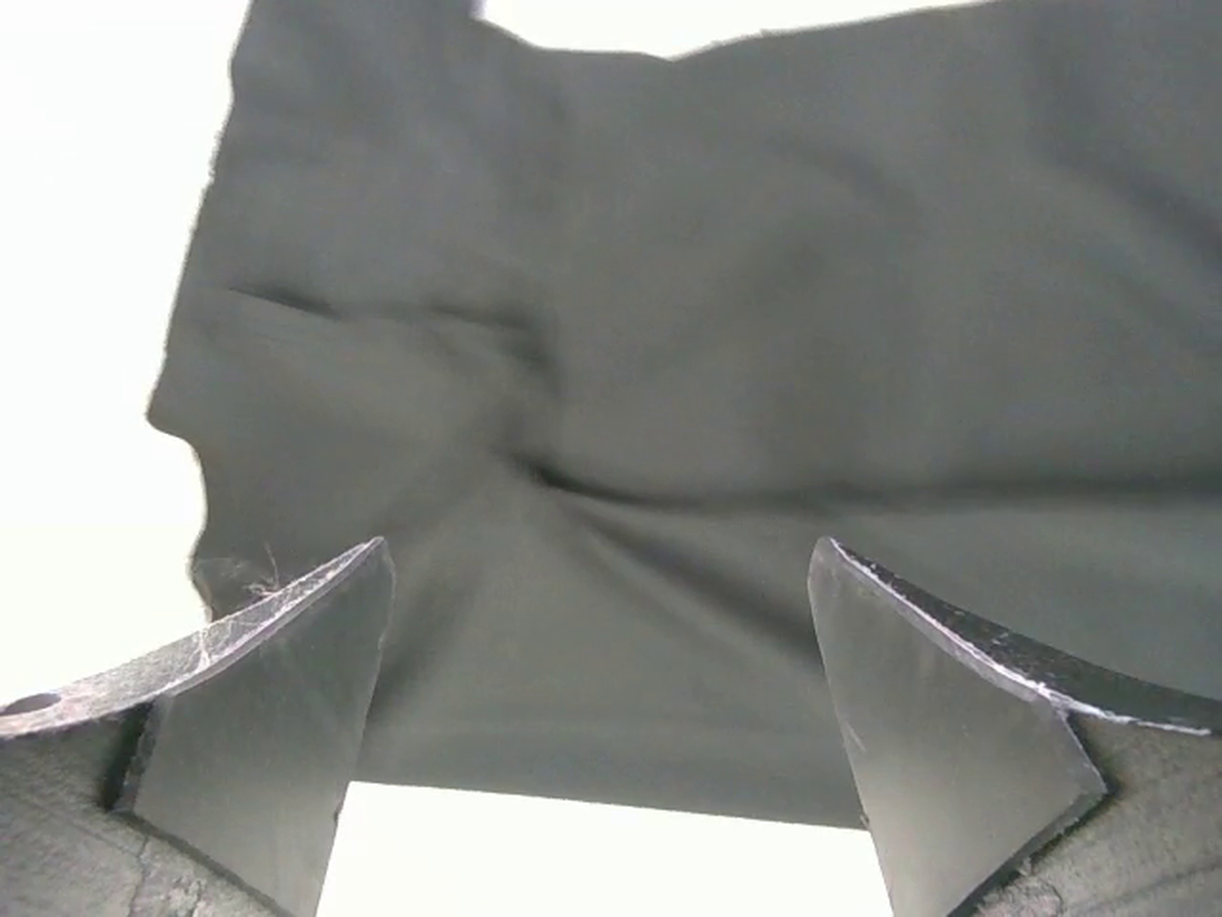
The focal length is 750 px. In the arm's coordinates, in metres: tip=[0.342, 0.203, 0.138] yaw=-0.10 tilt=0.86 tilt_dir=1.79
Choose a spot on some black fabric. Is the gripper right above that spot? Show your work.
Black fabric: at (600, 329)
Where the gripper would land: (723, 496)
Offset right in the image ≈ -0.045 m
Offset up in the image ≈ 0.061 m
Image right, in the arm's axes = (cos(yaw), sin(yaw)) = (cos(-0.10), sin(-0.10)) = (0.995, -0.100)
Image up, in the arm's axes = (-sin(yaw), cos(yaw)) = (0.100, 0.995)
Move = offset right × image right + offset up × image up = -0.045 × (0.995, -0.100) + 0.061 × (0.100, 0.995) = (-0.039, 0.065) m
New position = tip + move = (0.342, 0.203) + (-0.039, 0.065) = (0.303, 0.268) m
Distance to move = √((-0.039)² + 0.065²) = 0.076 m
Lined up (within 0.02 m)? 0.076 ≥ 0.02, so no
